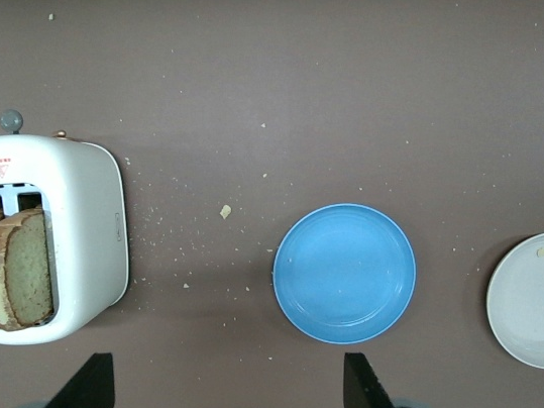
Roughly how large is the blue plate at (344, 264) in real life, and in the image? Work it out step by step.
Physical size ≈ 19.6 cm
Edge pixels: (274, 274), (415, 274)
Size in the image = 415 − 274 = 141 px
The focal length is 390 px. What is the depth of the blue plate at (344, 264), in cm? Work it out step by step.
Distance from the camera = focal length × physical size / size in the image = 390 × 19.6 / 141 = 54.2 cm
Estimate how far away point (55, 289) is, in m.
0.40
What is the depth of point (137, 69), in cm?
54.2
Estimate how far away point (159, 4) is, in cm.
53.5
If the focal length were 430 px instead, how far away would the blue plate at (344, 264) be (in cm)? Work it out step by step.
Distance from the camera = focal length × physical size / size in the image = 430 × 19.6 / 141 = 59.8 cm
